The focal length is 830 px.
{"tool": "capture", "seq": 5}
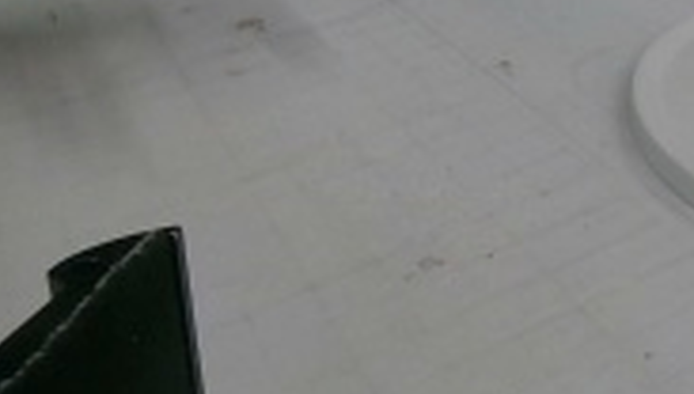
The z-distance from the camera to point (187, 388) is 9 centimetres.
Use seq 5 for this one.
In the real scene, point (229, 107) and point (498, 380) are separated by 22 centimetres, point to point.
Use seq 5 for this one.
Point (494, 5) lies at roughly 45 centimetres from the camera.
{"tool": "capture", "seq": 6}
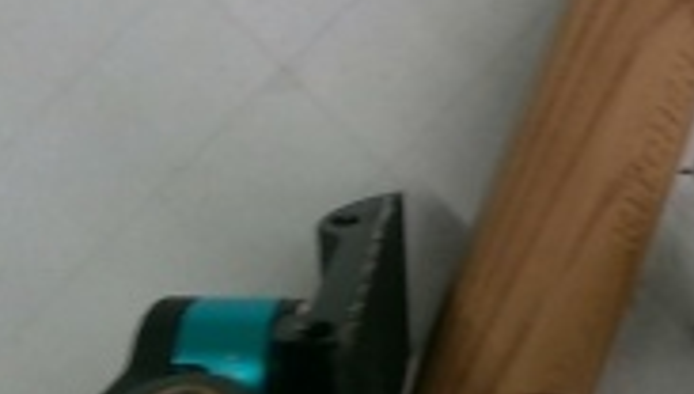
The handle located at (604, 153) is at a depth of 8 centimetres.
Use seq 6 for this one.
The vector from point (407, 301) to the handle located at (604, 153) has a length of 3 centimetres.
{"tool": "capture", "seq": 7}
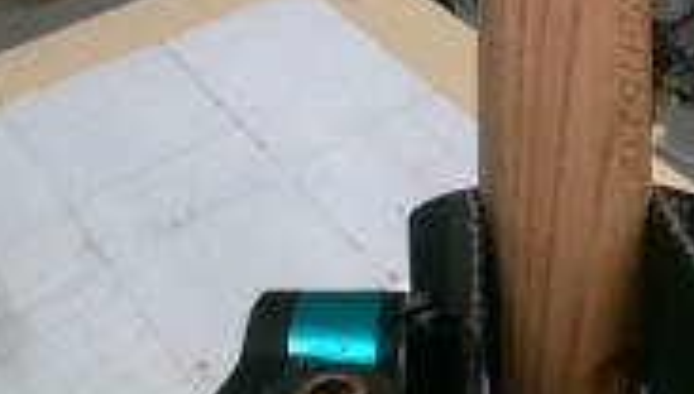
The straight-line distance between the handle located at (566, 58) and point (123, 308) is 45 centimetres.
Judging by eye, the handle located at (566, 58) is 9 centimetres from the camera.
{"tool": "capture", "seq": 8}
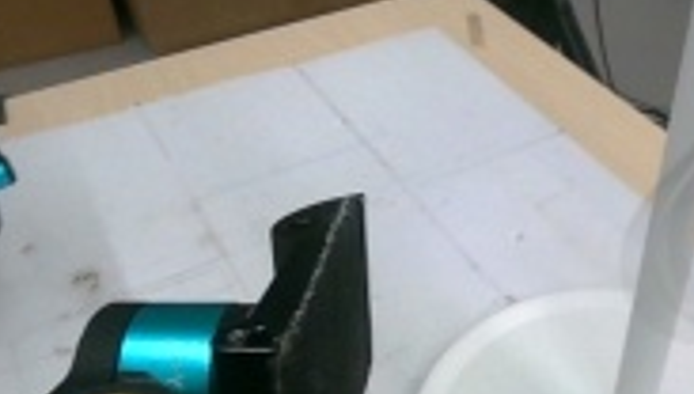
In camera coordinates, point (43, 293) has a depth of 51 centimetres.
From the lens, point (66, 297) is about 51 centimetres away.
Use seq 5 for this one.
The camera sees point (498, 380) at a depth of 23 centimetres.
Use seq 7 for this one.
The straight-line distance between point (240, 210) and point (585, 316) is 47 centimetres.
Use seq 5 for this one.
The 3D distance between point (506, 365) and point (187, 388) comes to 16 centimetres.
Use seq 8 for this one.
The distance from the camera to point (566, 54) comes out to 153 centimetres.
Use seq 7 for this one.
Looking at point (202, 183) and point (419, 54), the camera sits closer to point (202, 183).
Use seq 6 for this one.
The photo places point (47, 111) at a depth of 11 centimetres.
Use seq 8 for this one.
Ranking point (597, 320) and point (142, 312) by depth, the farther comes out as point (597, 320).
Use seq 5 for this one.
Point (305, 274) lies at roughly 29 centimetres from the camera.
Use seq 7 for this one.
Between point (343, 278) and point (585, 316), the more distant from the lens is point (343, 278).
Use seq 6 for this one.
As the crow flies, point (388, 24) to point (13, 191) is 5 centimetres.
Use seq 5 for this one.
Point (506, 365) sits 24 centimetres from the camera.
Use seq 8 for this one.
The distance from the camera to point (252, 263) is 51 centimetres.
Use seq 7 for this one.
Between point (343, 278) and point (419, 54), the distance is 24 centimetres.
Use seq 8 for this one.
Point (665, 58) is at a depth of 190 centimetres.
